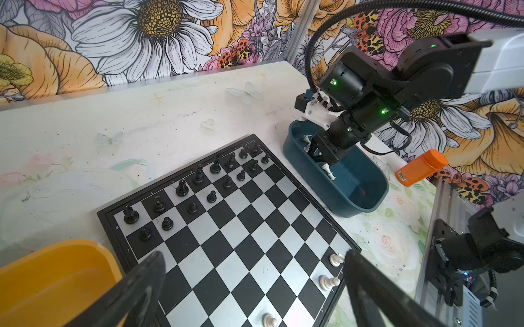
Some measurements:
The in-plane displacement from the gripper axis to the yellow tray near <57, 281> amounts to 9.0 in left and 5.1 in down.
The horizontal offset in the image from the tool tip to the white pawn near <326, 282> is 4.6 in right.
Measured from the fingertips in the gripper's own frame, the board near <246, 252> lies 0.5 in left, 6.6 in down and 5.3 in forward.
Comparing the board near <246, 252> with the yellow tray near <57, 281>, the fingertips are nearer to the board.
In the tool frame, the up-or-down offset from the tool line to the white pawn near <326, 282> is 8.3 in down.
